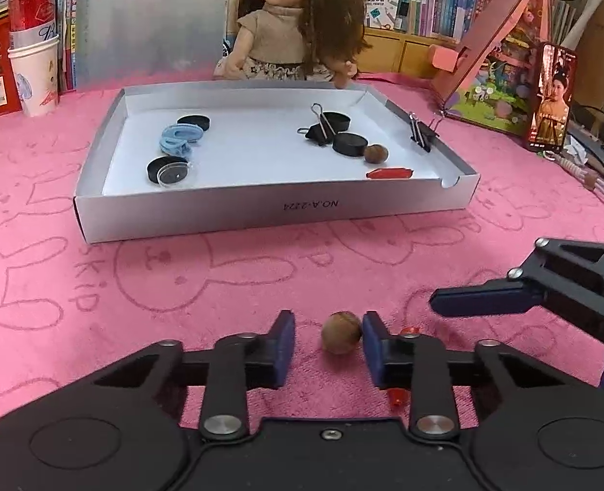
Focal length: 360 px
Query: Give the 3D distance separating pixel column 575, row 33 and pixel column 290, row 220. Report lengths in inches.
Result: 31.2 inches
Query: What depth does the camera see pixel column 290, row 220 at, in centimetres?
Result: 24.2 centimetres
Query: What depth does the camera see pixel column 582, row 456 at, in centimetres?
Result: 4.0 centimetres
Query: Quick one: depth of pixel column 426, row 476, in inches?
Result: 1.8 inches
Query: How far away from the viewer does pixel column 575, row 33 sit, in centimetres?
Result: 51.9 centimetres
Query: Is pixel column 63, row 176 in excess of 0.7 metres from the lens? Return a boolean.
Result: false
